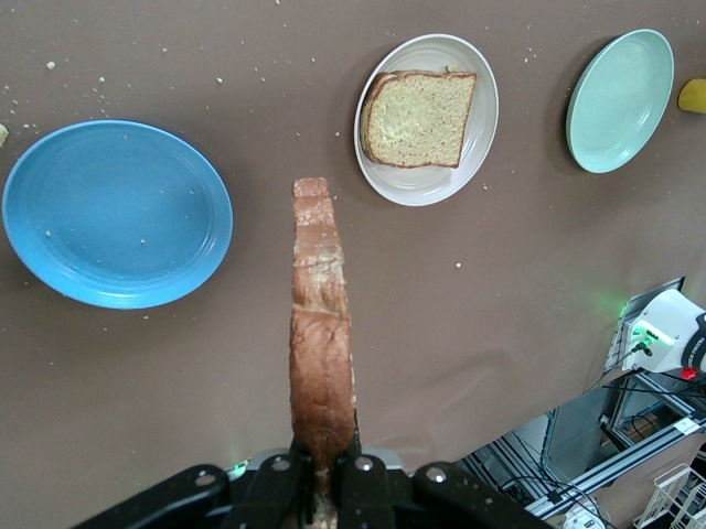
Let me know whether the spot at pixel (50, 138) is farther from the camera than 0.1 meters.
A) Yes
B) No
A
Let me know the depth of the spot at pixel (341, 407).
A) 0.265 meters
B) 0.174 meters
C) 0.115 meters
D) 0.076 meters
C
Which of these two is further from the camera: the spot at pixel (527, 498), the spot at pixel (291, 119)?
A) the spot at pixel (291, 119)
B) the spot at pixel (527, 498)
B
From where this photo was taken, how far away is the spot at pixel (125, 473)?
A) 0.945 meters
B) 0.585 meters
B
Tell me the distance between the camera and the spot at pixel (226, 211).
A) 0.453 meters
B) 0.309 meters
A
Depth to the spot at pixel (365, 511), please.
A) 0.090 meters
B) 0.061 meters
C) 0.029 meters
D) 0.042 meters
A
